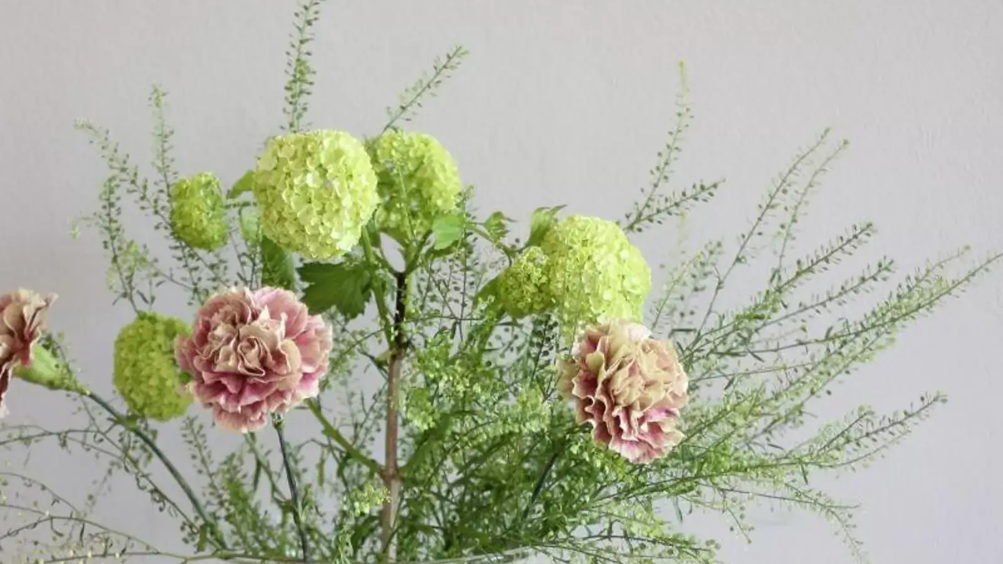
Prompt: Looking at this photo, what's the depth of the dried pink carnation at <254, 355>? Round it.
Response: 1.4 m.

